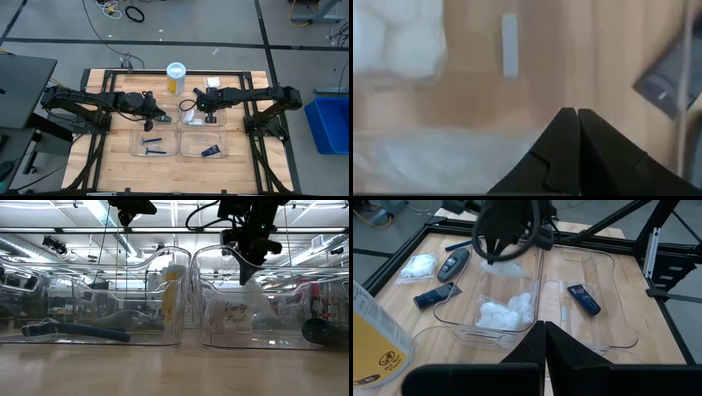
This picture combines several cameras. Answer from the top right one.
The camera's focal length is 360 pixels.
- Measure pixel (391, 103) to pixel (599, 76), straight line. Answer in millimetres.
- approximately 131 mm
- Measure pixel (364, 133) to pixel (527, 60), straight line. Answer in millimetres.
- approximately 103 mm
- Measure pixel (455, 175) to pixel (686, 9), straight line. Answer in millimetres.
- approximately 193 mm
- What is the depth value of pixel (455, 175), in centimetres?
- approximately 22.8 cm
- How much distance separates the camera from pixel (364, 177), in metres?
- approximately 0.218 m
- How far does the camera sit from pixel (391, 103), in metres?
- approximately 0.213 m
